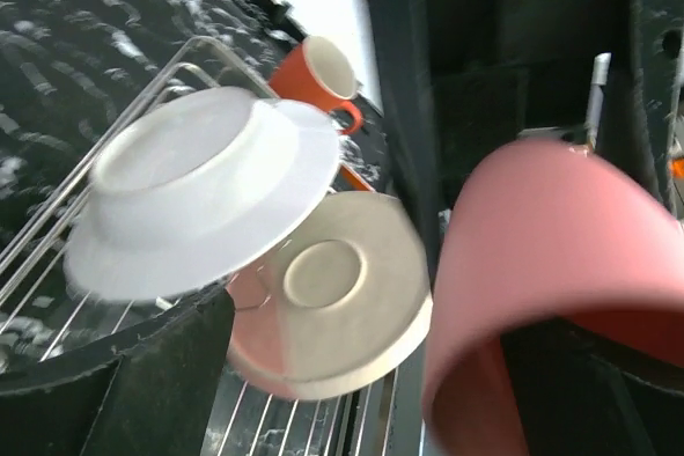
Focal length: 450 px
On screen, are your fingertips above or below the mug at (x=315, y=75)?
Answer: Below
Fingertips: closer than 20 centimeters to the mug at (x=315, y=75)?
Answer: No
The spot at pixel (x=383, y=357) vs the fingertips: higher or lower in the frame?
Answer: Lower
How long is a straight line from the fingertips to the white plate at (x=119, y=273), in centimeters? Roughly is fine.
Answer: 19
